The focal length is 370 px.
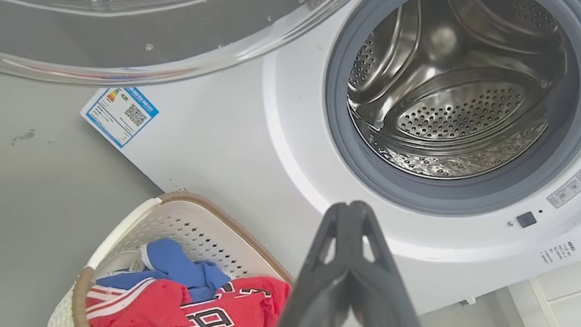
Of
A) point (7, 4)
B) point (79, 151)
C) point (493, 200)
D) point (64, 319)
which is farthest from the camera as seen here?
point (79, 151)

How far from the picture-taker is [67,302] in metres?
0.405

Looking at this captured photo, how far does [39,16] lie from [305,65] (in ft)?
0.938

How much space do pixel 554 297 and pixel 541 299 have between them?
68 millimetres

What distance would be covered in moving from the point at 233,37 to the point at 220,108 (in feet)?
0.819

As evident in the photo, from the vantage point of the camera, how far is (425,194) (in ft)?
1.765

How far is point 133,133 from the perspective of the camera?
614 mm

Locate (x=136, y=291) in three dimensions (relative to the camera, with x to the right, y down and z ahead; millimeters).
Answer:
(-178, 151, 465)

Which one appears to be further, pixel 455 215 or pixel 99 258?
pixel 455 215

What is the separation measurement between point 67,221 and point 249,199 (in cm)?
24.3

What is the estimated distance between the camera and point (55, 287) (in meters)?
0.505

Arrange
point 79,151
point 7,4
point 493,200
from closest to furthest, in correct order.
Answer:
point 7,4, point 493,200, point 79,151

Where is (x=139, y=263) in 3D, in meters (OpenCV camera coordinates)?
(-0.203, 0.137, 0.542)

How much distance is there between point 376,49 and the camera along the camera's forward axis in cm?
81.0

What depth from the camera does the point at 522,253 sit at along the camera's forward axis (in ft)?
1.643

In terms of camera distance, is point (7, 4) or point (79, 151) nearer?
point (7, 4)

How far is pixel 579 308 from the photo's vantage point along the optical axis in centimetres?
163.1

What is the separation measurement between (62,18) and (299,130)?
1.014 feet

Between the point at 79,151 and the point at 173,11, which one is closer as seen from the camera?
the point at 173,11

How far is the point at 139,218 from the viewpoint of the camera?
44.6cm

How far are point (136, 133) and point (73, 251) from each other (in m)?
0.185

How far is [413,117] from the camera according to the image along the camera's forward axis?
86.7cm

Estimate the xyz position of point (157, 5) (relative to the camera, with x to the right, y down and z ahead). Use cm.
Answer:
(-9.8, -11.8, 30.8)
